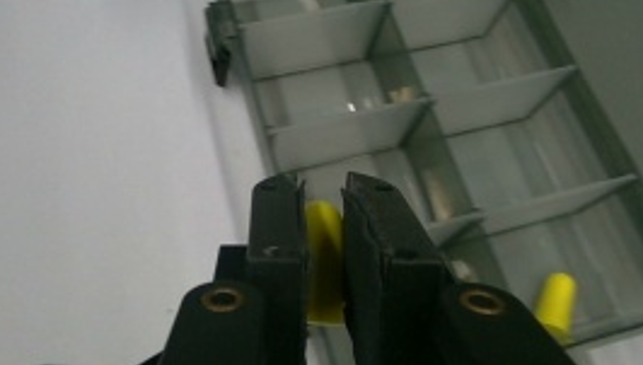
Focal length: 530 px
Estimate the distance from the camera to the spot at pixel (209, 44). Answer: 22.9cm
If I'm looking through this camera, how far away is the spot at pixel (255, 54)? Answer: 22.5cm
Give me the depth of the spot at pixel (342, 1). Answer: 26.6cm
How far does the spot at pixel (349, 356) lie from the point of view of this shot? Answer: 16.9cm
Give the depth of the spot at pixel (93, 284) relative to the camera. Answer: 20.4cm
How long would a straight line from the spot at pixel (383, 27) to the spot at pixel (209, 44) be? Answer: 7.7cm
